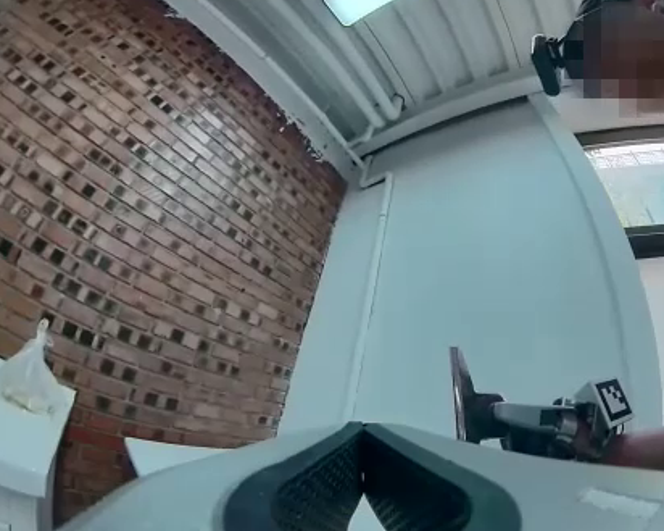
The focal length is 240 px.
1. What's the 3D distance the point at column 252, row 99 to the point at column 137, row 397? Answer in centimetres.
149.4
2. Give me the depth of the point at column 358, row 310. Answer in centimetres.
107.7
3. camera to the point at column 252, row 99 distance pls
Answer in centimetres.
124.7
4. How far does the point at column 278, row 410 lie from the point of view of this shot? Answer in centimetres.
101.9
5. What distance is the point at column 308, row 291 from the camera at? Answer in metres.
1.326
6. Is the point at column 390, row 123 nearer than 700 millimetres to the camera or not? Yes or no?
No
